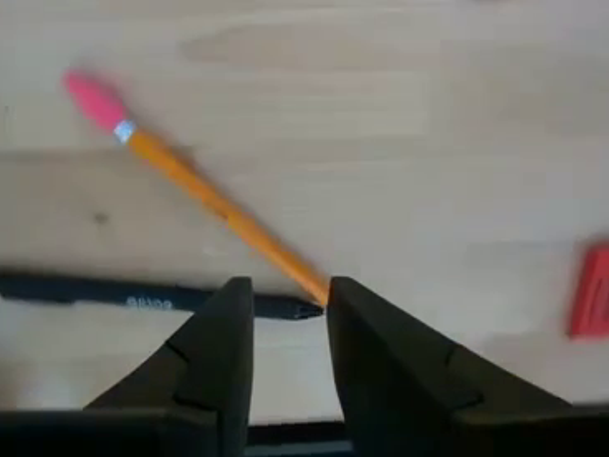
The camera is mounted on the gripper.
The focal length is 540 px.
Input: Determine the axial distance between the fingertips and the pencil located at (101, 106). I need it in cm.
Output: 9.3 centimeters
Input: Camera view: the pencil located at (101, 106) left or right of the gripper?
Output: Left
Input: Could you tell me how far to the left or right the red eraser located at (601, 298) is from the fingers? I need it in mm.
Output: Right by 149 millimeters
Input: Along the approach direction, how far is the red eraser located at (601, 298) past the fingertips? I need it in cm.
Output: 10.7 centimeters
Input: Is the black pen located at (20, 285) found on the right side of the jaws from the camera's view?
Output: No
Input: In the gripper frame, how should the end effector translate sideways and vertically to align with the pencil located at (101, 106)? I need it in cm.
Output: Left by 5.7 centimeters, then up by 2.5 centimeters
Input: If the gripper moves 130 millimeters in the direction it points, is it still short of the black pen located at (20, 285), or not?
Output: No
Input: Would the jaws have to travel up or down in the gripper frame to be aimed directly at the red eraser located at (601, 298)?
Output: Down
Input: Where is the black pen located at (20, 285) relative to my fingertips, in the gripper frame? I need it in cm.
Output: Left by 9.5 centimeters, then down by 4.6 centimeters, then forward by 9.3 centimeters
